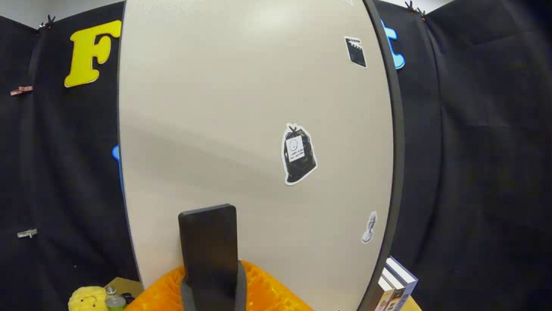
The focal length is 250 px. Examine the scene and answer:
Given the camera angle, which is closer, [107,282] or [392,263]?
[392,263]

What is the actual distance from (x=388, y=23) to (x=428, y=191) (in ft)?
2.772

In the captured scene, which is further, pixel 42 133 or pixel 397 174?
pixel 42 133

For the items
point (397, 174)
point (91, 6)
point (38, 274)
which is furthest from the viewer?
point (91, 6)

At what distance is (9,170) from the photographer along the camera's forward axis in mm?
540

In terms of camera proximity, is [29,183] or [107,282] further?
[107,282]

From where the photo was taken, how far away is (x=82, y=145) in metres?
0.715

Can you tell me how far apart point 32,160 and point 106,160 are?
1.258 ft

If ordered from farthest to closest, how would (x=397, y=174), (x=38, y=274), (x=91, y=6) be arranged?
(x=91, y=6)
(x=38, y=274)
(x=397, y=174)

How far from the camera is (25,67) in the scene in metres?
0.602

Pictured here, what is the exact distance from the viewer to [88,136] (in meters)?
0.719

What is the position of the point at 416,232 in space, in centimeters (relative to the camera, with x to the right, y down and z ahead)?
(66.9, 38.6, 96.6)

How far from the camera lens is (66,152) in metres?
0.700

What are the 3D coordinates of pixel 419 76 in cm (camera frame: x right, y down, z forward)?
(65.4, -38.3, 91.6)

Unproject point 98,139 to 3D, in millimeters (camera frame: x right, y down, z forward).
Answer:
(-630, -72, 728)

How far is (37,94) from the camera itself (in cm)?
65.2

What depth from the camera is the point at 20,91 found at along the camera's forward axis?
588 mm

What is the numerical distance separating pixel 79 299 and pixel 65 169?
574 millimetres

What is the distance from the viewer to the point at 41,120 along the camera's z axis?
0.665 m

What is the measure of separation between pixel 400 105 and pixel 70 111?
1040 mm

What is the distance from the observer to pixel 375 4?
2.867 feet

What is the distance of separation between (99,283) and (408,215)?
1.392 meters

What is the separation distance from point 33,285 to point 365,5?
1.494m
